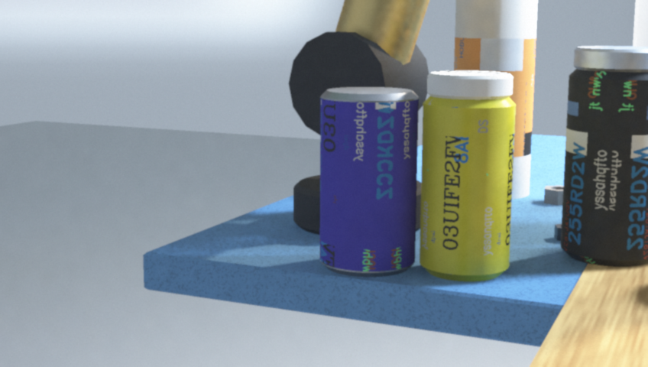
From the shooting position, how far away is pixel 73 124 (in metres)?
6.53

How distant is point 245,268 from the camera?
671 millimetres

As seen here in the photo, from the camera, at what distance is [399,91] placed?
0.64m

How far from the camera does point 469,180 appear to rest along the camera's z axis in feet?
2.02

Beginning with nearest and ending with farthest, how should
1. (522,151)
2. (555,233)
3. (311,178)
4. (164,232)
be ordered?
1. (555,233)
2. (311,178)
3. (522,151)
4. (164,232)

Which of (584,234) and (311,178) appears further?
(311,178)

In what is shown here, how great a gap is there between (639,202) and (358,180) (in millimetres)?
193

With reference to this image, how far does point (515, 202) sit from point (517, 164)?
3.7 centimetres

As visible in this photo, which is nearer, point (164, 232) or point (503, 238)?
point (503, 238)

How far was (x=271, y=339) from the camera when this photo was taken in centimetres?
229.6

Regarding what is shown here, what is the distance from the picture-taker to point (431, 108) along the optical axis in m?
0.62

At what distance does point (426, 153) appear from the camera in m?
0.63

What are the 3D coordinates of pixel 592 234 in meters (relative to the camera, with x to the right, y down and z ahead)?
(0.185, 0.035, 0.663)

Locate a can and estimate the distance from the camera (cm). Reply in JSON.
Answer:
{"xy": [368, 180], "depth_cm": 62.7}

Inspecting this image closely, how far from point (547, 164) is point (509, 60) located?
0.862 feet

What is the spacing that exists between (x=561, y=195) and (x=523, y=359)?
1.37 meters

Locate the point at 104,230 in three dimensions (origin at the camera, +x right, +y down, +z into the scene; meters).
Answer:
(-0.778, 0.167, 3.414)

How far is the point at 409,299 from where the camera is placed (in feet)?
2.04
